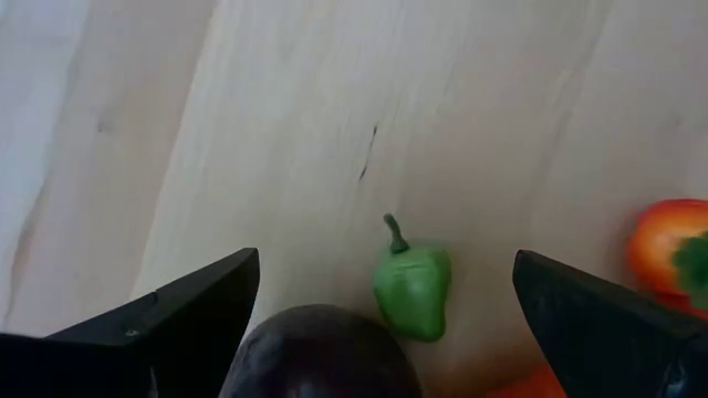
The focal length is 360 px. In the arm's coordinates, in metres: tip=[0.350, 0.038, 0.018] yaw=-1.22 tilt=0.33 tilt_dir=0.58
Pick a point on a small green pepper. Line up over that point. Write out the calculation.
Small green pepper: at (412, 290)
Spot straight below the gripper: (390, 260)
Error right in the image ≈ 0.007 m
Error up in the image ≈ -0.010 m
Image right, in the arm's axes = (cos(yaw), sin(yaw)) = (cos(-1.22), sin(-1.22)) = (0.344, -0.939)
Image up, in the arm's axes = (-sin(yaw), cos(yaw)) = (0.939, 0.344)
Move = error right · image right + error up · image up = 0.007 · (0.344, -0.939) + (-0.010) · (0.939, 0.344) = (-0.007, -0.010) m
Goal = tip + move = (0.350, 0.038) + (-0.007, -0.010) = (0.343, 0.028) m
Distance to move = √((-0.007)² + (-0.010)²) = 0.012 m
Lined up before moving (within 0.02 m)? 0.012 < 0.02, so yes
